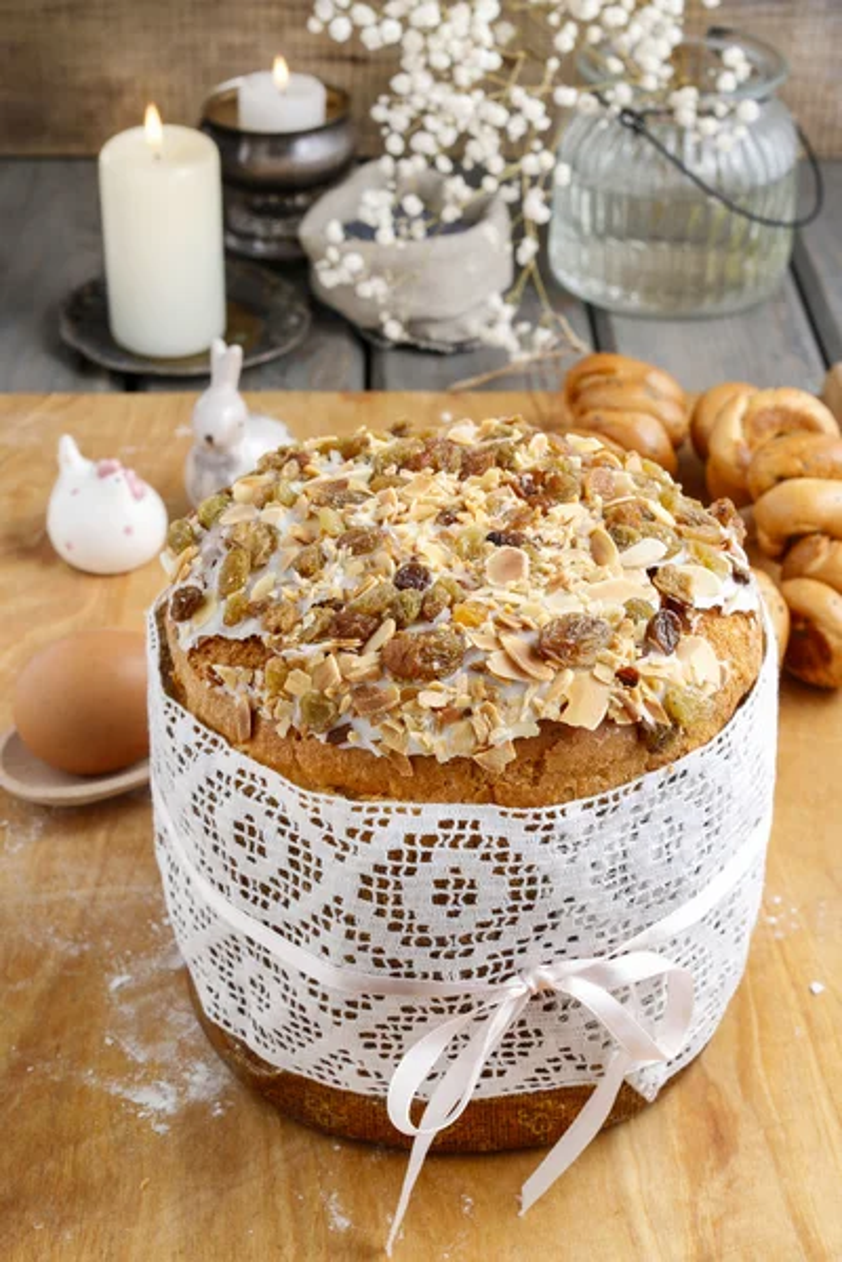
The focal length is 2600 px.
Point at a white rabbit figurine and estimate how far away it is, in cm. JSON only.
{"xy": [226, 430], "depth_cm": 109.3}
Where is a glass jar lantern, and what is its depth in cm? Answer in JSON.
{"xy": [666, 211], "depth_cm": 127.8}
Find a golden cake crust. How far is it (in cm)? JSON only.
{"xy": [459, 615], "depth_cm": 82.2}
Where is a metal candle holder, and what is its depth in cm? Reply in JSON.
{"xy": [274, 171], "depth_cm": 131.5}
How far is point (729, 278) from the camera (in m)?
1.310
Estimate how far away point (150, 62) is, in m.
1.427
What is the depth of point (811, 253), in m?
1.383
